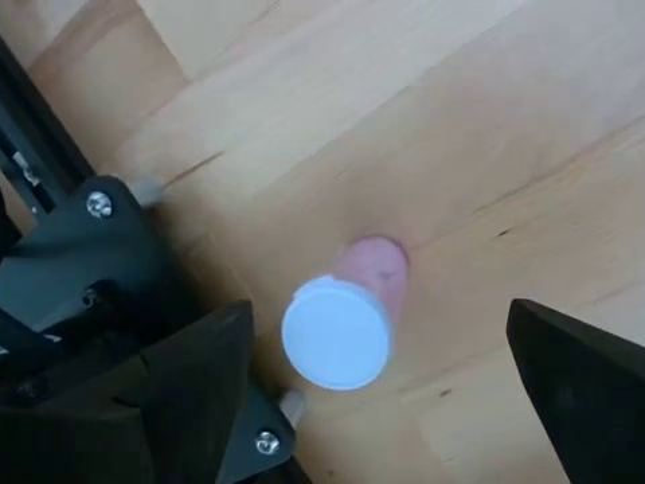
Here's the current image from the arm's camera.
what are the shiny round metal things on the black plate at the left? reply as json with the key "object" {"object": "screws"}
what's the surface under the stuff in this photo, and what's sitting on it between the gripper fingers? a small pink container with a pale lid is on a light wooden surface.
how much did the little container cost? can't tell from the photo
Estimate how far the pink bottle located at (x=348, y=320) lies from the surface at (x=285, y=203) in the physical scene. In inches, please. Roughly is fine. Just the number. 3
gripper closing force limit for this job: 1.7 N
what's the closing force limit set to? 1.7 N
